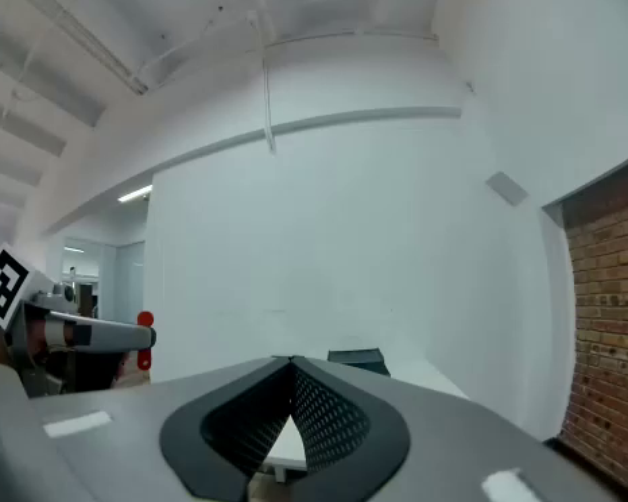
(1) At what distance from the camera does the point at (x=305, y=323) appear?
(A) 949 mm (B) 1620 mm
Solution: (A) 949 mm
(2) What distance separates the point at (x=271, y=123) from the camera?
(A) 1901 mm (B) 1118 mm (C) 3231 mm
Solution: (B) 1118 mm
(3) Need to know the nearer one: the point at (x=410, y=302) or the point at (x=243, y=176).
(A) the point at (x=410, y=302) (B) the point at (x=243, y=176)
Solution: (A) the point at (x=410, y=302)
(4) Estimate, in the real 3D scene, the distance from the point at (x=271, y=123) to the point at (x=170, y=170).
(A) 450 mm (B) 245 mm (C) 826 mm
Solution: (C) 826 mm
